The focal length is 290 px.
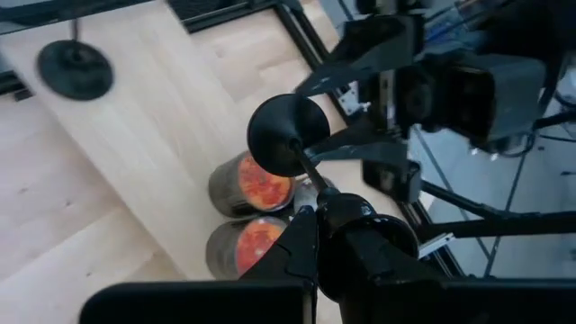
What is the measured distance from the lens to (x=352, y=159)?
210 mm

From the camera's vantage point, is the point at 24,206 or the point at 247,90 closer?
the point at 24,206

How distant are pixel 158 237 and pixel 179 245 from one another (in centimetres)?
2.5

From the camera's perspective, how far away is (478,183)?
2648mm

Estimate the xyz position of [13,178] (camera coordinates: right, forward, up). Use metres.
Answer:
(-0.362, 0.377, -0.018)

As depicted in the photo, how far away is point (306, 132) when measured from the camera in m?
0.208

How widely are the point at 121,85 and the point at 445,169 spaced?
2.504 m

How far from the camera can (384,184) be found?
0.853ft

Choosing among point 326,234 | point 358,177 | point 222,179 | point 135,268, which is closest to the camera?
point 326,234

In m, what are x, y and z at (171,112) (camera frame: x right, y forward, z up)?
(-0.150, 0.367, 0.066)

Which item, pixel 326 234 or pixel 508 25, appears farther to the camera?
pixel 508 25

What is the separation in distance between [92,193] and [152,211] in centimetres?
16.2

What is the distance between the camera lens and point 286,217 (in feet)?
1.113

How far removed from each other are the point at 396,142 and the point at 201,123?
263mm

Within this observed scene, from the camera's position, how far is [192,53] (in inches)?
15.79

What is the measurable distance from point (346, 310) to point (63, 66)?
363mm

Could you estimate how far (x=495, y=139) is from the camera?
18.0 cm

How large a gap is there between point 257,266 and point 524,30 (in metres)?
0.250

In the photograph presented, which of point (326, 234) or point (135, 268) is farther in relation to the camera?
point (135, 268)

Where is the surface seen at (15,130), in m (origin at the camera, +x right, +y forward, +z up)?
(-0.370, 0.389, 0.046)

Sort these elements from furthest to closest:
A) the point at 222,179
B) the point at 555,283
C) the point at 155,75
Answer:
the point at 155,75 > the point at 222,179 > the point at 555,283

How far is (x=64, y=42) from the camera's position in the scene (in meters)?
0.309

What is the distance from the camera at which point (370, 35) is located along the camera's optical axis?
195 mm
